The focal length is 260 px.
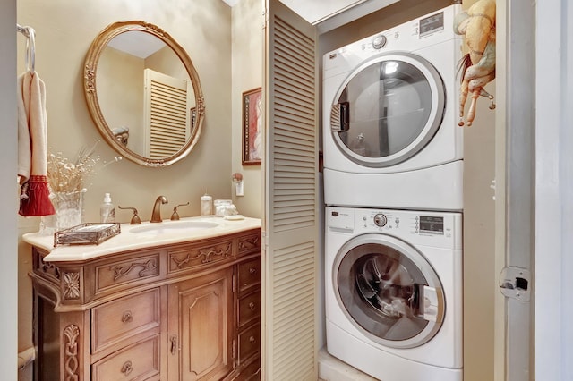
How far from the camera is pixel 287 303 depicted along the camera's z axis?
130 cm

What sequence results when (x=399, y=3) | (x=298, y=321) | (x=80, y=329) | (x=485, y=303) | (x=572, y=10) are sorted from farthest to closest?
(x=399, y=3)
(x=298, y=321)
(x=485, y=303)
(x=80, y=329)
(x=572, y=10)

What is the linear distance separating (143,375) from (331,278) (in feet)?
3.22

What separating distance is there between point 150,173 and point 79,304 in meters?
0.94

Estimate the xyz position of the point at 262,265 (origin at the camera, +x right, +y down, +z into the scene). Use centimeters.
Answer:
(-11, 36, 123)

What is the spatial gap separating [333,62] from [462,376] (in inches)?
64.8

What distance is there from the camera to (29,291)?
121 cm

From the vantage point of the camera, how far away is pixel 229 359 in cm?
137

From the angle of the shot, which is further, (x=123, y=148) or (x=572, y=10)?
(x=123, y=148)

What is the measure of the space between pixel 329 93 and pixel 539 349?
138cm

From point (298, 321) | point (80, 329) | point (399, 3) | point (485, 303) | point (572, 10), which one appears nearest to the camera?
point (572, 10)

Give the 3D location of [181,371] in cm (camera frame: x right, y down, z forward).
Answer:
(-47, 82, 116)

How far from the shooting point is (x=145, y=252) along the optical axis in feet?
3.44

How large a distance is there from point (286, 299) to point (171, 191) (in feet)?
3.52

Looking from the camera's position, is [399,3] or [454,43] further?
[399,3]

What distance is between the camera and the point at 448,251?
1.10m

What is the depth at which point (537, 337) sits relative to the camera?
0.38 meters

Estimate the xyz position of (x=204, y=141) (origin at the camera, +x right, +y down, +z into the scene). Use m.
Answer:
(-0.63, -0.38, 1.98)

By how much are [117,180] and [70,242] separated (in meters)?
0.65

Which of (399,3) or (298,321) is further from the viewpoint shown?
(399,3)

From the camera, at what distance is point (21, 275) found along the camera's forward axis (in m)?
1.19

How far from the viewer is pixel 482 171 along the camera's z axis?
1.08 meters

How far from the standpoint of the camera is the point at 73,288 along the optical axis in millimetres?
890
